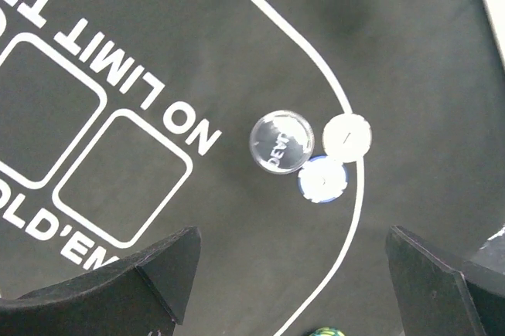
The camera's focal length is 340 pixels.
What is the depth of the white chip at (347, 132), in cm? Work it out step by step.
Actual size ≈ 3.9 cm
Endpoints: (347, 113), (347, 162)
Size in pixels = 162 - 113 = 49 px
Depth = focal length * actual size / size in pixels = 340 * 3.9 / 49 = 27.1 cm
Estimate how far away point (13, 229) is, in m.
0.259
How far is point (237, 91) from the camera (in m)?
0.257
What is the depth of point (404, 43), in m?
0.265
